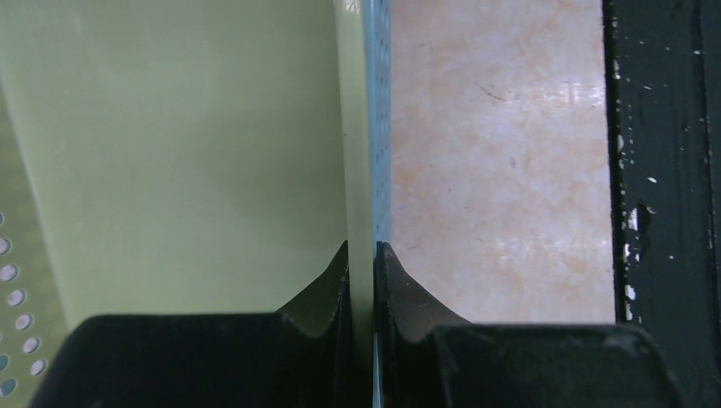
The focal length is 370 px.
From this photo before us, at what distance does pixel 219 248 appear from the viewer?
0.660ft

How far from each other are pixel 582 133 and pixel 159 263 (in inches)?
13.36

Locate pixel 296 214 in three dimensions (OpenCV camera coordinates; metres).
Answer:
(-0.037, 0.006, 0.193)

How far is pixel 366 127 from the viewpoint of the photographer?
9.7cm

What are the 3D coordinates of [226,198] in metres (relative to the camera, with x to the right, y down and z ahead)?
(-0.074, -0.003, 0.194)

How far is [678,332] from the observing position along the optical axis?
0.033m

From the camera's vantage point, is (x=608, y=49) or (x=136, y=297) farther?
(x=608, y=49)

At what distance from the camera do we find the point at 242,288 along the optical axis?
206mm

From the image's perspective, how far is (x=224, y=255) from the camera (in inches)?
7.95

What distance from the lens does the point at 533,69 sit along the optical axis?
1.081 ft

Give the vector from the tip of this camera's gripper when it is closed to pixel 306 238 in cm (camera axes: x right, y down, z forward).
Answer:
(-3.2, -0.1, 4.6)

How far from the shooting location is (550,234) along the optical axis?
31.9 cm

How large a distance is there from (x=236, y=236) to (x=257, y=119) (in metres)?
0.064

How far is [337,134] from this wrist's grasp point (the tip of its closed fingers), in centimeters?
6.4

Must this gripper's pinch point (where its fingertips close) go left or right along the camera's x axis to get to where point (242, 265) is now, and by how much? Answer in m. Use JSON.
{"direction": "left", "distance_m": 0.068}

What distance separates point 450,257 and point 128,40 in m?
0.282

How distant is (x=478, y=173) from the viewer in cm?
33.6

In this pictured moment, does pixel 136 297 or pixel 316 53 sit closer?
pixel 316 53

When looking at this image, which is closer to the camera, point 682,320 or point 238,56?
point 238,56

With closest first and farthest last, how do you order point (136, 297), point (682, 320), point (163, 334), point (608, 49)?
point (163, 334) < point (136, 297) < point (682, 320) < point (608, 49)

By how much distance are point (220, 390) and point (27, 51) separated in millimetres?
236

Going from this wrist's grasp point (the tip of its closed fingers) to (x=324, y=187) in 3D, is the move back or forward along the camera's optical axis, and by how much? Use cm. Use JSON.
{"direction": "forward", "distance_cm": 4.0}

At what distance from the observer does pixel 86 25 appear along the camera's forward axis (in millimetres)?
180

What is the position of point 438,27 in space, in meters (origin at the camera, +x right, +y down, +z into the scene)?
(0.069, -0.170, 0.352)

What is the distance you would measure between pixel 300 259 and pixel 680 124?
1.062 feet

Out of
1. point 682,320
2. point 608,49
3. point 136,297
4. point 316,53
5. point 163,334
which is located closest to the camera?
point 163,334

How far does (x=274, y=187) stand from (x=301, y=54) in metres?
0.067
